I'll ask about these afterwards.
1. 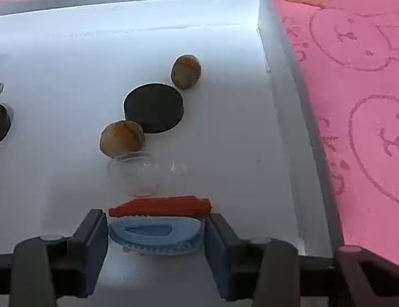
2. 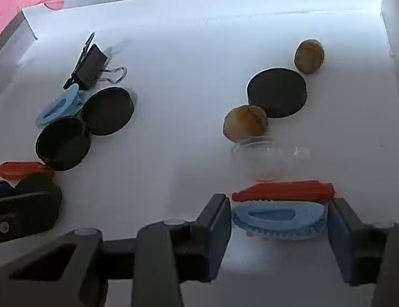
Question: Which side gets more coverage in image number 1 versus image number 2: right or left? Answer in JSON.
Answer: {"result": "right"}

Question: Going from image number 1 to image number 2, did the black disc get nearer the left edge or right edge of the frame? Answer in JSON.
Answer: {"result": "right edge"}

